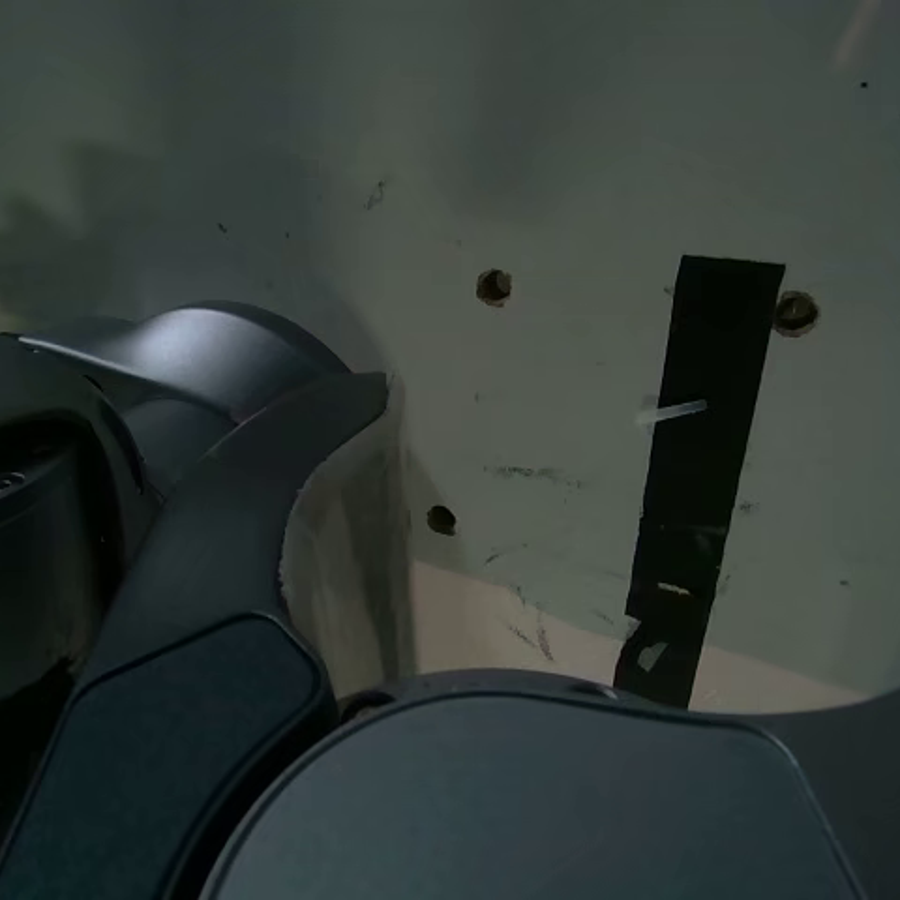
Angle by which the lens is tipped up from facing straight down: 30°
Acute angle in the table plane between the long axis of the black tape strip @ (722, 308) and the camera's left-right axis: 88°
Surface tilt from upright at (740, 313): 90°
